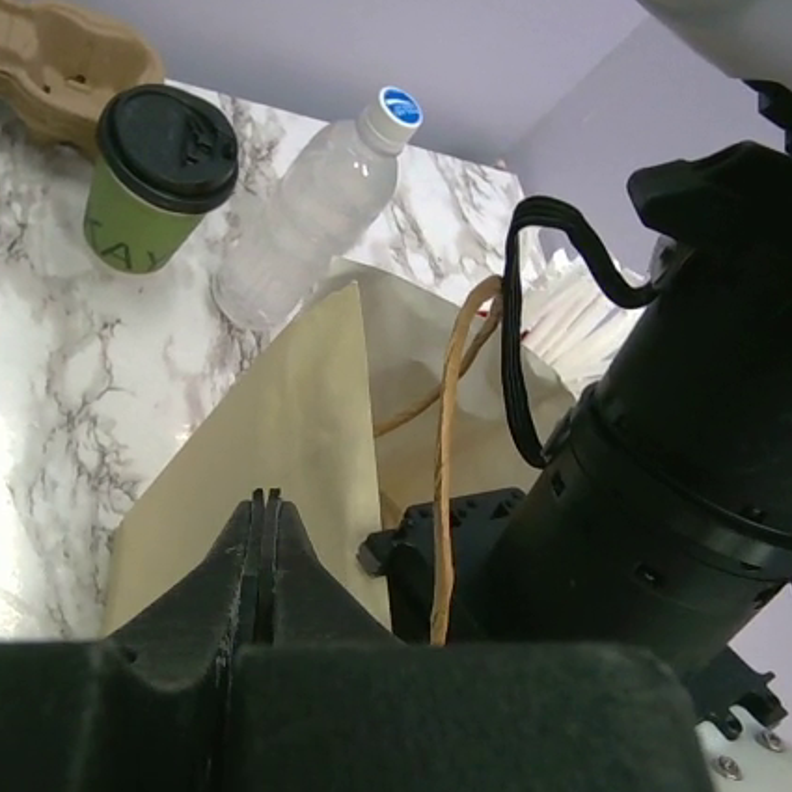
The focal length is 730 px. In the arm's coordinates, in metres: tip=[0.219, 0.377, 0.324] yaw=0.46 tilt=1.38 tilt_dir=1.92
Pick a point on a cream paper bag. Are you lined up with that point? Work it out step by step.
Cream paper bag: at (289, 429)
Spot straight below the gripper: (3, 698)
Error right in the image ≈ 0.041 m
Error up in the image ≈ 0.061 m
Image right, in the arm's axes = (cos(yaw), sin(yaw)) = (cos(0.46), sin(0.46)) = (0.896, 0.444)
Image up, in the arm's axes = (-sin(yaw), cos(yaw)) = (-0.444, 0.896)
Move = error right × image right + error up × image up = 0.041 × (0.896, 0.444) + 0.061 × (-0.444, 0.896) = (0.010, 0.073) m
New position = tip + move = (0.219, 0.377) + (0.010, 0.073) = (0.229, 0.450) m
Distance to move = √(0.010² + 0.073²) = 0.074 m
Lined up (within 0.02 m)? 0.074 ≥ 0.02, so no
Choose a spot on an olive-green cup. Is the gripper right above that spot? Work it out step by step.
Olive-green cup: at (166, 168)
Spot straight below the gripper: (3, 698)
Error right in the image ≈ 0.024 m
Error up in the image ≈ 0.285 m
Image right, in the arm's axes = (cos(yaw), sin(yaw)) = (cos(0.46), sin(0.46)) = (0.896, 0.444)
Image up, in the arm's axes = (-sin(yaw), cos(yaw)) = (-0.444, 0.896)
Move = error right × image right + error up × image up = 0.024 × (0.896, 0.444) + 0.285 × (-0.444, 0.896) = (-0.105, 0.266) m
New position = tip + move = (0.219, 0.377) + (-0.105, 0.266) = (0.114, 0.643) m
Distance to move = √((-0.105)² + 0.266²) = 0.286 m
Lined up (within 0.02 m)? 0.286 ≥ 0.02, so no
